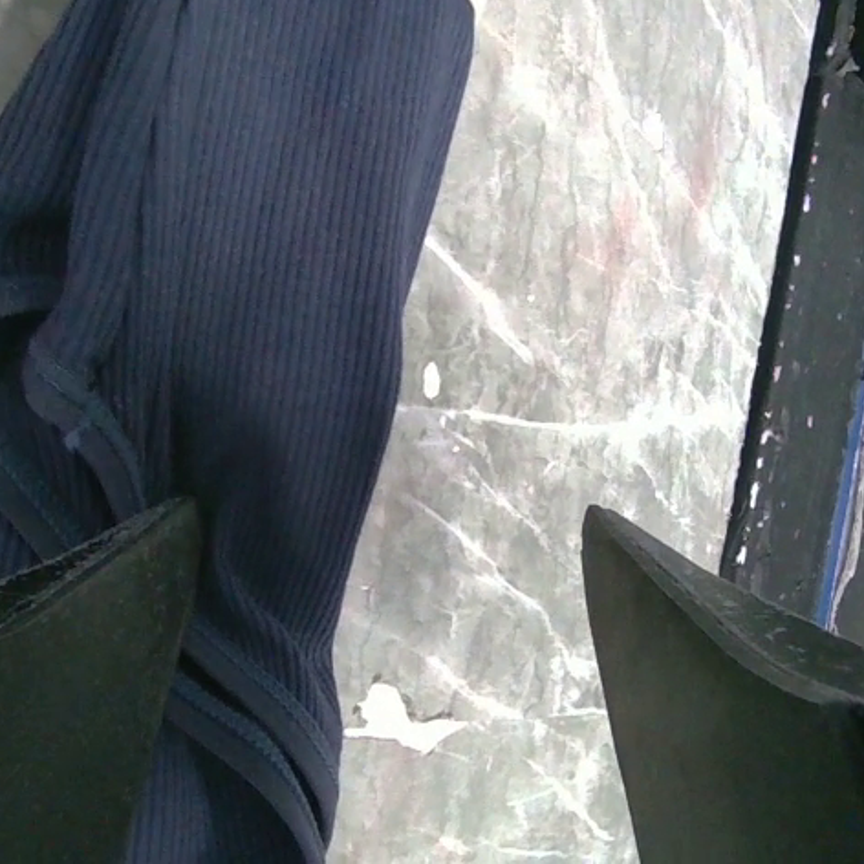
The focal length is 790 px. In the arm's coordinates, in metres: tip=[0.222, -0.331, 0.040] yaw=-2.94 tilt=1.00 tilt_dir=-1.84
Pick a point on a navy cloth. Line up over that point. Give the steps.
Navy cloth: at (171, 251)
Spot straight below the gripper: (362, 516)
Offset right in the image ≈ -0.037 m
Offset up in the image ≈ 0.047 m
Image right, in the arm's axes = (cos(yaw), sin(yaw)) = (cos(-2.94), sin(-2.94)) = (-0.980, -0.200)
Image up, in the arm's axes = (-sin(yaw), cos(yaw)) = (0.200, -0.980)
Move = offset right × image right + offset up × image up = -0.037 × (-0.980, -0.200) + 0.047 × (0.200, -0.980) = (0.046, -0.039) m
Target = tip + move = (0.222, -0.331) + (0.046, -0.039) = (0.268, -0.370) m
Distance to move = √(0.046² + (-0.039)²) = 0.060 m
Already lined up (within 0.02 m)? 0.060 ≥ 0.02, so no
